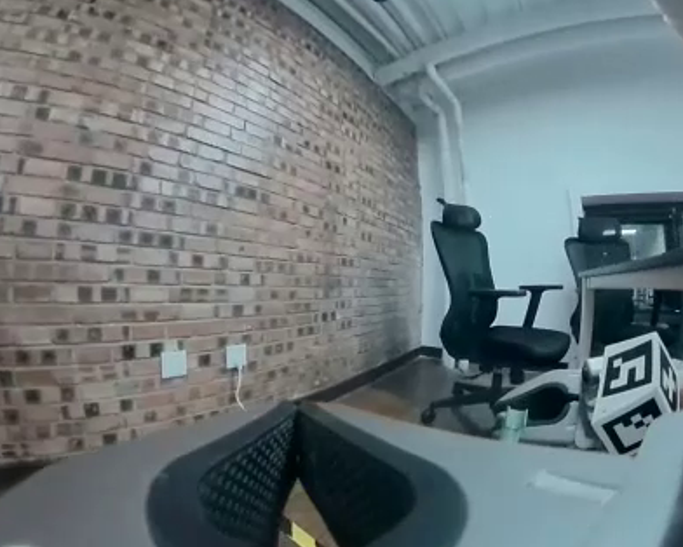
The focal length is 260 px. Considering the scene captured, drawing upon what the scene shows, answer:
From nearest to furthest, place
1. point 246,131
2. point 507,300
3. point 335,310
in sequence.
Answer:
point 246,131 < point 335,310 < point 507,300

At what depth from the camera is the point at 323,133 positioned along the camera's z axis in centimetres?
140.4

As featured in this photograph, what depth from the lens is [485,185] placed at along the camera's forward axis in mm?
2115

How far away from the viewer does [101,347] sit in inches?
22.36

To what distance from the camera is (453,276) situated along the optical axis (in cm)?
130.4

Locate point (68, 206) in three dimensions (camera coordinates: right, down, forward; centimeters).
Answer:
(-76.5, -19.6, 49.1)

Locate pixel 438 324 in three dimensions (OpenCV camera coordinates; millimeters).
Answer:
(916, 480, 2450)

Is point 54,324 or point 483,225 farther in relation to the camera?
point 483,225

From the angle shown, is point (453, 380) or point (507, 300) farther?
point (507, 300)

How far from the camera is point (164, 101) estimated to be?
0.70 meters

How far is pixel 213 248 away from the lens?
885 mm

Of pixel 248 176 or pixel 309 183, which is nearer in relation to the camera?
pixel 248 176

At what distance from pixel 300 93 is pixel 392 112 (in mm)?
1254

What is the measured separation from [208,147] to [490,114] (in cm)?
242.5

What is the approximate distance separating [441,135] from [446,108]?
0.28 metres

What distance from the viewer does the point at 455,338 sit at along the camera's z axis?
1248mm

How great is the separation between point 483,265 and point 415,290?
930 mm

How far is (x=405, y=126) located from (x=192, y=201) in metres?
2.27

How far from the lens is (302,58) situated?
4.190 ft

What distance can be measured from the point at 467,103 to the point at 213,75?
7.590 feet

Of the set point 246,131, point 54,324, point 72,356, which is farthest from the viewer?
point 246,131

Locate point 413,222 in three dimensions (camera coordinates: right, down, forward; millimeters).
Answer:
(667, -466, 2394)

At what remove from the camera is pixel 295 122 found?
1.23 metres
